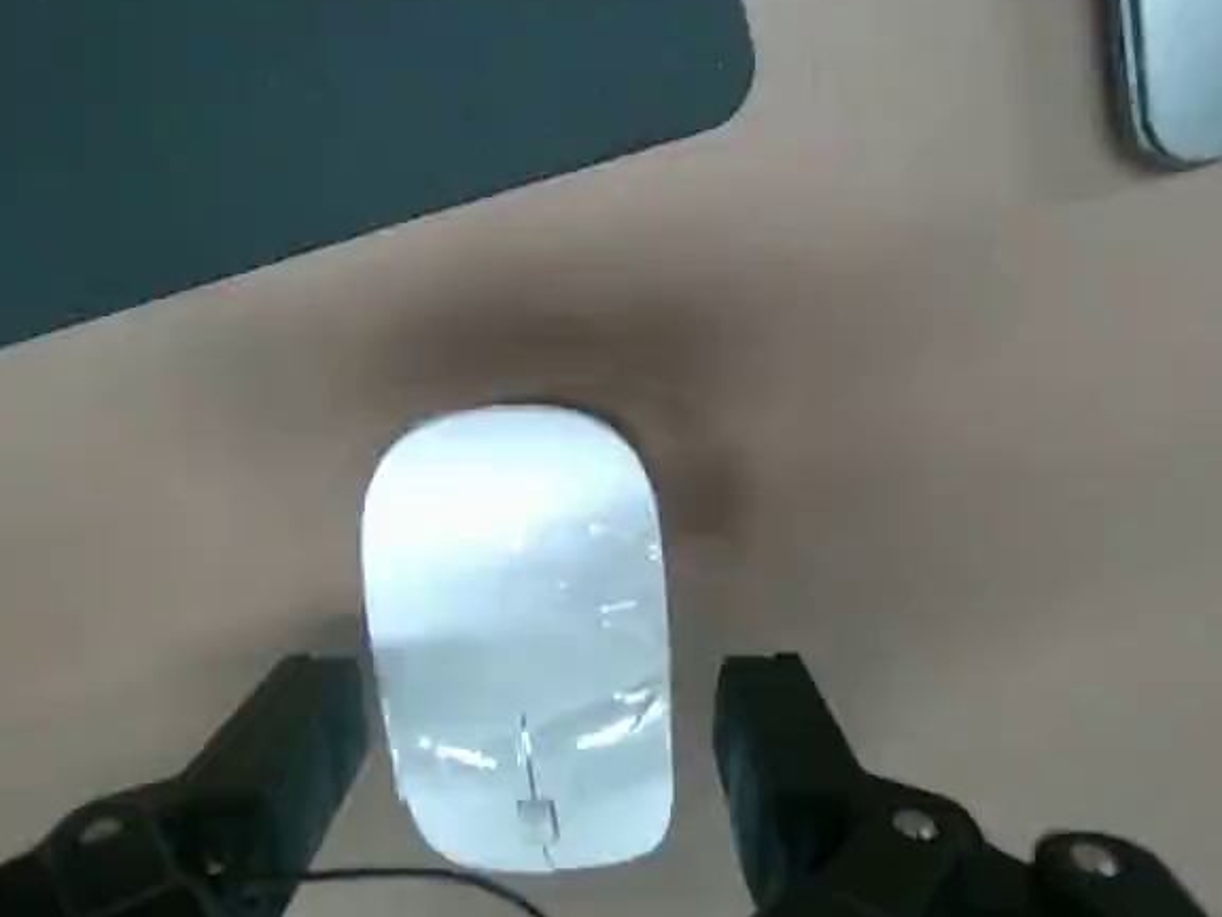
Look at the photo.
Input: How wide is the mouse near (x=516, y=606), for grasping purposes? Measure in millimetres. Tell me briefly.
Output: Looks like 57 millimetres.
Input: Can you tell how far the mouse near (x=516, y=606) is from the camera? Measure in millimetres. Answer in a sentence.
Output: Its depth is about 154 millimetres.
